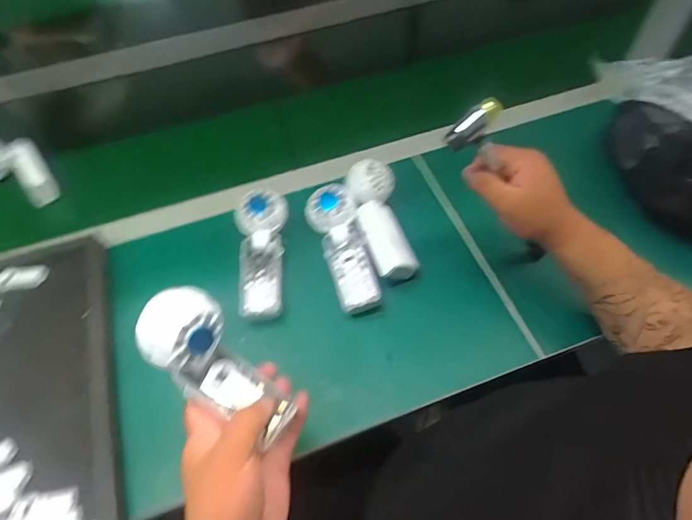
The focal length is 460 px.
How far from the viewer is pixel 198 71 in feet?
2.993

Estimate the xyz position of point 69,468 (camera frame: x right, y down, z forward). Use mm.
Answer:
(-291, 219, 486)

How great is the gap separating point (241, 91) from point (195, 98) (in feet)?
0.346

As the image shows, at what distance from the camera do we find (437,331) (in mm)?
565

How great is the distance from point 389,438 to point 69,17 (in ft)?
5.508

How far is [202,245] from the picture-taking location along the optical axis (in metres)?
0.610

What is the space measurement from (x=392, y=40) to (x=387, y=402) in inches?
37.85

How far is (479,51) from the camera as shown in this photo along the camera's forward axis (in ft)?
3.251

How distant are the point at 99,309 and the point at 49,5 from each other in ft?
4.372

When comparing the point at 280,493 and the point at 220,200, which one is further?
the point at 220,200

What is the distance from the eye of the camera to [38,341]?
56.5cm

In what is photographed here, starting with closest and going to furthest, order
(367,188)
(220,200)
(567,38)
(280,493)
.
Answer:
1. (280,493)
2. (367,188)
3. (220,200)
4. (567,38)

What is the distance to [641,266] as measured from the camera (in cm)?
47.4

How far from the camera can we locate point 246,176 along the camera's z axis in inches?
39.05

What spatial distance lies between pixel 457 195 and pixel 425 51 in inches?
28.52

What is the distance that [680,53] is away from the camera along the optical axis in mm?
771

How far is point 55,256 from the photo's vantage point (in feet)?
1.996

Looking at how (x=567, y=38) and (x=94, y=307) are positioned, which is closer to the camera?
(x=94, y=307)

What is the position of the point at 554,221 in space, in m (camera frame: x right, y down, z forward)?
(0.220, -0.041, 0.486)

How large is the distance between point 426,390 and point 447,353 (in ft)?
0.176

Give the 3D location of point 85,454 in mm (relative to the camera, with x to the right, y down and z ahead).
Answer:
(-277, 206, 491)

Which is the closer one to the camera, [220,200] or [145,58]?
[220,200]

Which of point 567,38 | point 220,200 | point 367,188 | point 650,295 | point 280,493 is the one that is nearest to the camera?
point 280,493
